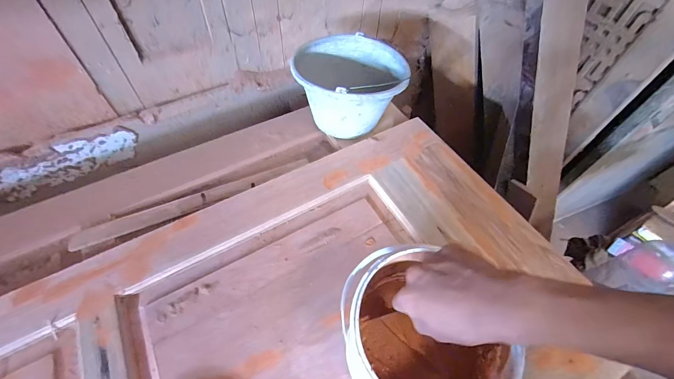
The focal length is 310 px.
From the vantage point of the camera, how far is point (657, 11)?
75.2 centimetres

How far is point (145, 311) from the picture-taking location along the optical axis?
1.697 feet

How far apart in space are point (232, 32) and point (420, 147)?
0.571 m

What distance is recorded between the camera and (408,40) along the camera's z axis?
1129 mm

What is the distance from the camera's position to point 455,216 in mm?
619

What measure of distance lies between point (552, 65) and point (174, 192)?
96.3 cm

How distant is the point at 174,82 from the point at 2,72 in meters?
0.325

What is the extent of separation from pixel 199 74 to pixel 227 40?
122mm

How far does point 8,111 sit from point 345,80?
80.2cm

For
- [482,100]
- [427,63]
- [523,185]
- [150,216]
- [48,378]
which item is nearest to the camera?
[48,378]

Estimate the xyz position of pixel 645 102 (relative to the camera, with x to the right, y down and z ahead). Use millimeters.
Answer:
(893, -250, 900)

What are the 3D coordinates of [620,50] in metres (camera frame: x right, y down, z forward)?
(0.763, -0.375, 0.839)

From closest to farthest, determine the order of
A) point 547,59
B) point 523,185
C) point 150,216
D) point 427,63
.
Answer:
1. point 150,216
2. point 547,59
3. point 523,185
4. point 427,63

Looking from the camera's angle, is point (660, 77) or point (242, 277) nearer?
point (242, 277)

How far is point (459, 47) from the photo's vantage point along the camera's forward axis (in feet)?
3.584

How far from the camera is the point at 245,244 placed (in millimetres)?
590

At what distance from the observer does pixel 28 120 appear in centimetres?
73.2

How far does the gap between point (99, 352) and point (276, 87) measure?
77.5 centimetres

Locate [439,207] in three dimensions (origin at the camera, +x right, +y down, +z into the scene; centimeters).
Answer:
(20.5, 3.6, 62.6)

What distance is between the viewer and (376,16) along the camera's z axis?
101.4cm

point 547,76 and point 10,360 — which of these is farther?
point 547,76

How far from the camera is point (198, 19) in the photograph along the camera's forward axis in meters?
0.757

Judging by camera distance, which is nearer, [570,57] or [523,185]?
[570,57]
